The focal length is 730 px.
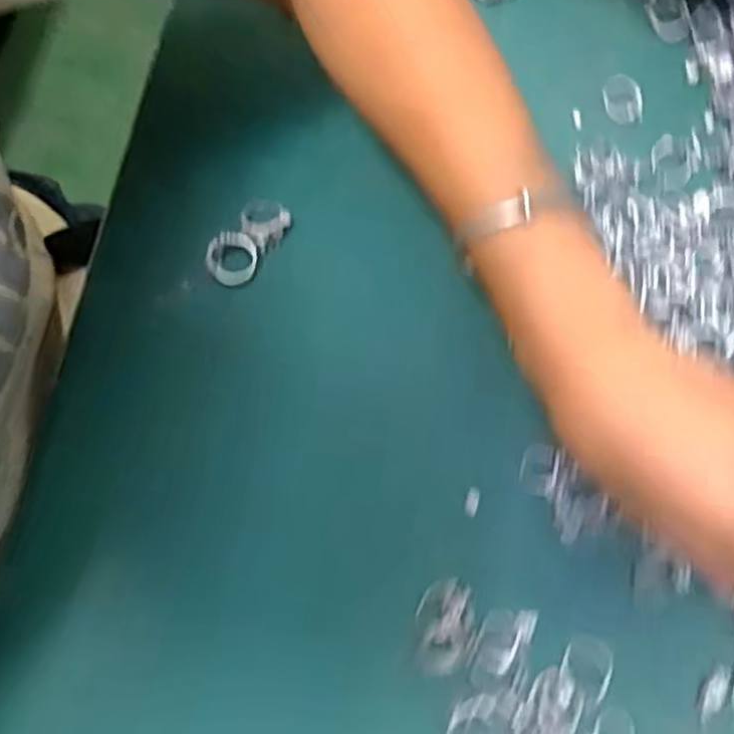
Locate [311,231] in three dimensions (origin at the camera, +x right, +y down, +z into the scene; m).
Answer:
(-0.025, -0.067, 0.353)

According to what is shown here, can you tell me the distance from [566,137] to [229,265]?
0.182m

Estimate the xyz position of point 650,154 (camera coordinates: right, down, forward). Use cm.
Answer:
(14.5, -10.9, 34.5)

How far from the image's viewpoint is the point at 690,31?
35.1 centimetres

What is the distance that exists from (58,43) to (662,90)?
1.133 metres

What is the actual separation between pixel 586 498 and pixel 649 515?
5.7cm

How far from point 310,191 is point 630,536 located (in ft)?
0.704

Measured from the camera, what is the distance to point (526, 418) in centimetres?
32.7

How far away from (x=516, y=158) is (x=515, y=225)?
0.025 meters

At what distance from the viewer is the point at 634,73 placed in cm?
35.8

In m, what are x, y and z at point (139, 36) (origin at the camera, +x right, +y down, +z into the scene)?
(-0.366, -0.541, 1.172)

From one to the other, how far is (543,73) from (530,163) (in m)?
0.133

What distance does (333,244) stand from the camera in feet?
1.150

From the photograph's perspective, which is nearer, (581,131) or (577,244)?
(577,244)

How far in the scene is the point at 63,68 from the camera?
1.227 metres

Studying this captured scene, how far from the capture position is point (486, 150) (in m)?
0.258

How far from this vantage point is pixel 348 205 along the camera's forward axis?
0.349 meters

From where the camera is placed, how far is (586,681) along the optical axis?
310 mm

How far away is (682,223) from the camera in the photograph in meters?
0.333
